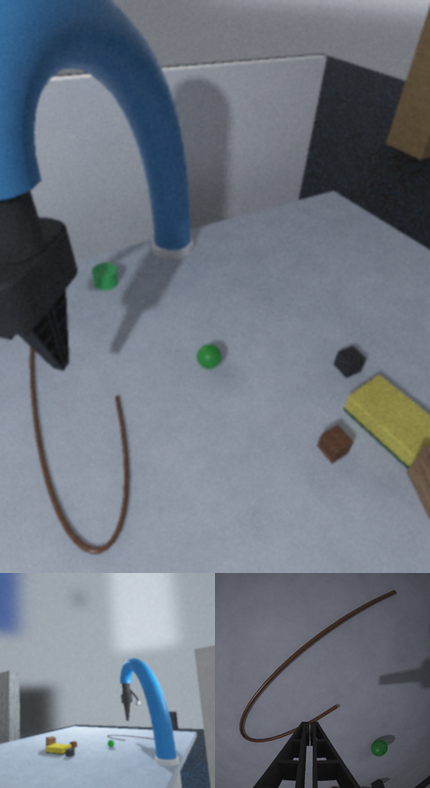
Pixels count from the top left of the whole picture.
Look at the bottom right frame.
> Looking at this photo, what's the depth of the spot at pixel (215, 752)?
Close to 25.5 centimeters.
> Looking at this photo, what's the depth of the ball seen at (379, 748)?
Close to 25.1 centimeters.
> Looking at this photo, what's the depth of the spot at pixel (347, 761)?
Close to 29.6 centimeters.
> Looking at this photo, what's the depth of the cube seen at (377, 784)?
Close to 33.7 centimeters.
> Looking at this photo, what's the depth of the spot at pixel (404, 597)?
Close to 19.2 centimeters.
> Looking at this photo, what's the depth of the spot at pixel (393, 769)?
Close to 34.7 centimeters.
